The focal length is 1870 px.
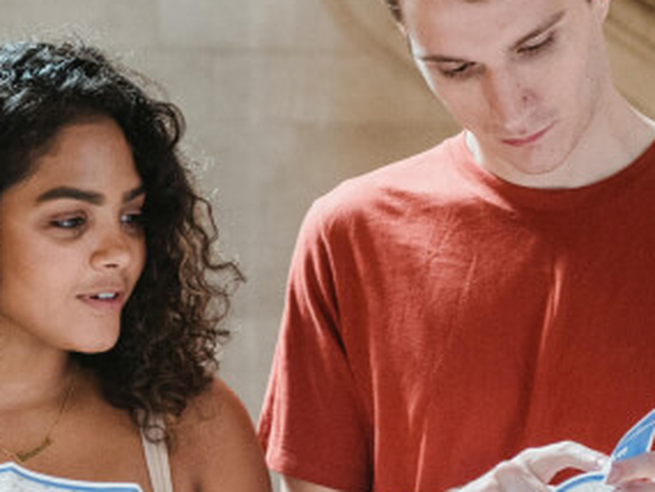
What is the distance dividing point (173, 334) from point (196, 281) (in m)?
0.08

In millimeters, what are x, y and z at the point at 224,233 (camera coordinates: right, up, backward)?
(-287, 36, -5200)

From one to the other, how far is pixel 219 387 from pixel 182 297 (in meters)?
0.11

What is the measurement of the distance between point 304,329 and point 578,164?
35cm

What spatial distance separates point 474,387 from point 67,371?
1.49 ft

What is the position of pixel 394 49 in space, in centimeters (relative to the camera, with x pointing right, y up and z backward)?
(18, 55, -533)

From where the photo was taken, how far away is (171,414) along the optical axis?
80.2 inches

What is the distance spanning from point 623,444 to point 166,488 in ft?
1.74

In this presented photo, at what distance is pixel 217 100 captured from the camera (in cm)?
514

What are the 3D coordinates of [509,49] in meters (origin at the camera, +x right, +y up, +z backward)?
(0.18, 0.20, -1.98)

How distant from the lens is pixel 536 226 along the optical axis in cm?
204

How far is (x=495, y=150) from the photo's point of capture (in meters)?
2.05

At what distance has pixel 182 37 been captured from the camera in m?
5.08

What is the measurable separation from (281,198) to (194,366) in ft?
10.3

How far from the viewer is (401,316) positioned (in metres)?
2.05

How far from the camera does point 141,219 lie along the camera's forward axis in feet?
6.95

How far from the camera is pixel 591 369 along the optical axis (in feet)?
6.49

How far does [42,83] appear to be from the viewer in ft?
6.74
